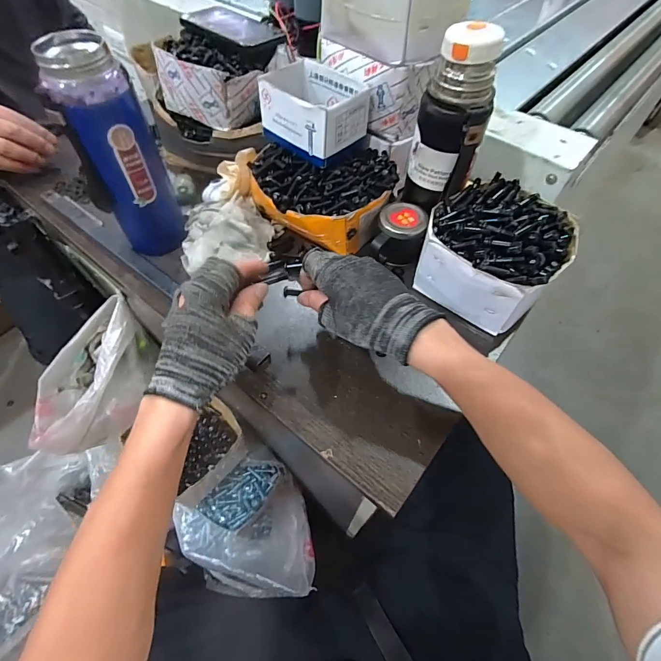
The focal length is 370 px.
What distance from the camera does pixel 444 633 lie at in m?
0.42

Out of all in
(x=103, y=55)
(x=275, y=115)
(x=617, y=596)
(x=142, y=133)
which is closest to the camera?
(x=617, y=596)

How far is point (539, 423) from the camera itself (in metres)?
0.29

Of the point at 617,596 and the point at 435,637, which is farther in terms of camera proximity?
the point at 435,637

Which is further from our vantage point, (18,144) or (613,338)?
(613,338)

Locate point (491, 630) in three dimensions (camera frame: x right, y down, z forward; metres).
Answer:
(0.185, 0.346, 0.423)

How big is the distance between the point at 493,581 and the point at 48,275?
779 mm

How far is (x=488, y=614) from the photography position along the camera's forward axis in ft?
1.41

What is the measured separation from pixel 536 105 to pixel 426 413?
22.68 inches

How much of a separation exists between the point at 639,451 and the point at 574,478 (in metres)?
1.11

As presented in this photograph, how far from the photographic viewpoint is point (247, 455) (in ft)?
1.94

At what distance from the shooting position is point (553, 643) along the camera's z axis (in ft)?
2.58

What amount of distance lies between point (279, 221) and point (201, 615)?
0.53 meters

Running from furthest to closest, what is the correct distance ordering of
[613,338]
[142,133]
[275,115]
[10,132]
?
[613,338] > [10,132] > [275,115] > [142,133]

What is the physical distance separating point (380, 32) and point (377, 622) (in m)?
0.67

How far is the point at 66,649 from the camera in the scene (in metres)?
0.23

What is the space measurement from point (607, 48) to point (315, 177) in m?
0.75

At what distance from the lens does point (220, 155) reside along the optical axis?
21.40 inches

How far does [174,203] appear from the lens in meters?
0.48

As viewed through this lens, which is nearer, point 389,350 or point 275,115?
point 389,350

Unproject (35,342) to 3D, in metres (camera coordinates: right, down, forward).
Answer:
(-0.599, 0.025, 0.747)

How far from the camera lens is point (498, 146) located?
1.804 ft

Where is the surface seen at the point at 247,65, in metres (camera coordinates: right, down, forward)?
(-0.117, -0.372, 0.516)
